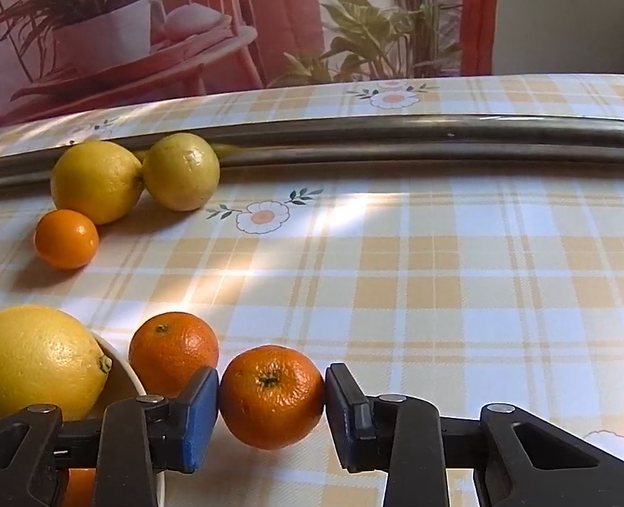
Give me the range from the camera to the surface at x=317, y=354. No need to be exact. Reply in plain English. From where the picture was taken, the surface at x=317, y=354 is about 21 cm away.
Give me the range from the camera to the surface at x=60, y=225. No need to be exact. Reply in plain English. From where the picture was taken, the surface at x=60, y=225 is about 26 cm away.
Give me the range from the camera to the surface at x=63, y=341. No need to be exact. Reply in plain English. From where the picture was taken, the surface at x=63, y=341 is about 17 cm away.
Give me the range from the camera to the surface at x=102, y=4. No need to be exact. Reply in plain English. From where the picture was taken, the surface at x=102, y=4 is about 58 cm away.
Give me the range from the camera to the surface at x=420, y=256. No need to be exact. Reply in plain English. From where the picture was taken, the surface at x=420, y=256 is about 24 cm away.
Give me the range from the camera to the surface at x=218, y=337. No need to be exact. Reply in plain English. From where the picture was taken, the surface at x=218, y=337 is about 22 cm away.
